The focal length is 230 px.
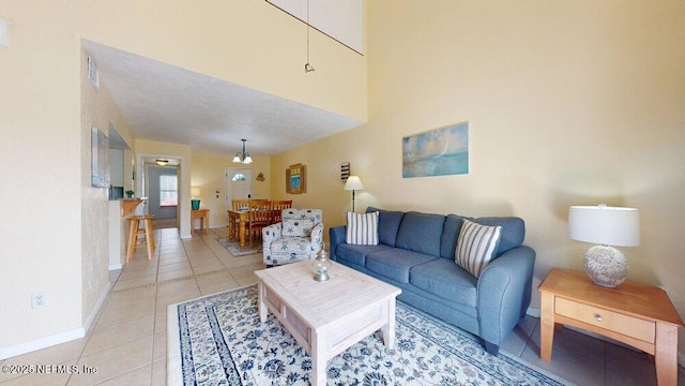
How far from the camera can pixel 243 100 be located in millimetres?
3023

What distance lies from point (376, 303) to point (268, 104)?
2.79 meters

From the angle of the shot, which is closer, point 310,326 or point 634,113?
point 310,326

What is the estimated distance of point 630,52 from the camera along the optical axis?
173cm

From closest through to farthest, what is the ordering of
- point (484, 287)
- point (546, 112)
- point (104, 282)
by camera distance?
point (484, 287) < point (546, 112) < point (104, 282)

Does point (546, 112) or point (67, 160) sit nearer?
point (67, 160)

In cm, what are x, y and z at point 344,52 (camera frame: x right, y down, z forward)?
(2, -218, 363)

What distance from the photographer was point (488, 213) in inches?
99.9

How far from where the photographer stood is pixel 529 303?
7.02ft

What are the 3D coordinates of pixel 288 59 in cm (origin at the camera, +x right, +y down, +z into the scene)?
(-69, -169, 298)

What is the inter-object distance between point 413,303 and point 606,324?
47.3 inches

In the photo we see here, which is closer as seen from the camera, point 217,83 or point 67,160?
point 67,160

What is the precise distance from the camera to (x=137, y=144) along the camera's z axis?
5.09 m

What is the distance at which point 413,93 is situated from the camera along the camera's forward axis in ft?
10.5

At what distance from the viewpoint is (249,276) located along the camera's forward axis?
3.06 m

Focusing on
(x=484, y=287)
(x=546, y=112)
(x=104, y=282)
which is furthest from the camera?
(x=104, y=282)

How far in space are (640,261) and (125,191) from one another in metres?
6.67

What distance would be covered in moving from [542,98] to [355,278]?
2325mm

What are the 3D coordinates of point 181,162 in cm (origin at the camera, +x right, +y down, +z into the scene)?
(-386, -73, 562)

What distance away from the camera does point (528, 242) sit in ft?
7.41

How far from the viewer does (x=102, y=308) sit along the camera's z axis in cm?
222

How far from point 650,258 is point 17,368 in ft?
14.2

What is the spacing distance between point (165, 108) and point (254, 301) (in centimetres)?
295
